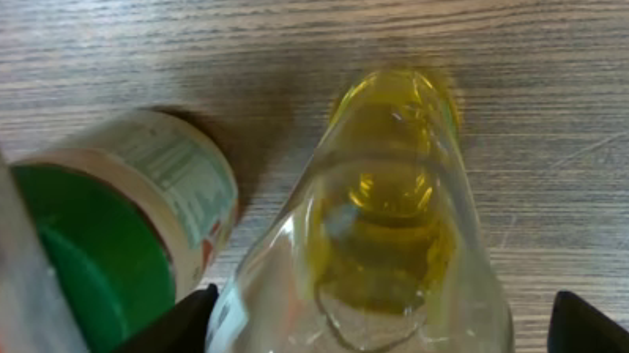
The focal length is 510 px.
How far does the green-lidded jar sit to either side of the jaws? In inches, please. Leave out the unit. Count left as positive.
+2.8
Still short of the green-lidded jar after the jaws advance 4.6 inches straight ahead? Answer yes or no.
no
